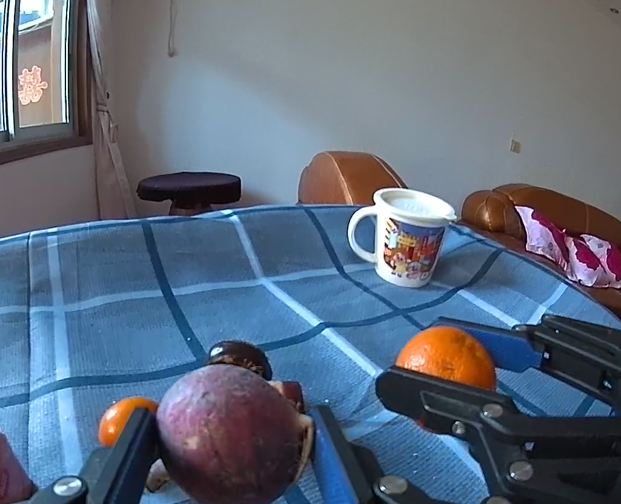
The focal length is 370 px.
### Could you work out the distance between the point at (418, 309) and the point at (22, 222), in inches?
67.1

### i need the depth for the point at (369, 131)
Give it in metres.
2.412

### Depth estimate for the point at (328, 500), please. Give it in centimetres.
8.2

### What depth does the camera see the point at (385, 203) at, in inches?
16.3

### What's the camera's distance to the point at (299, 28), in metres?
2.143

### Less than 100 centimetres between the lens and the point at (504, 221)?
no

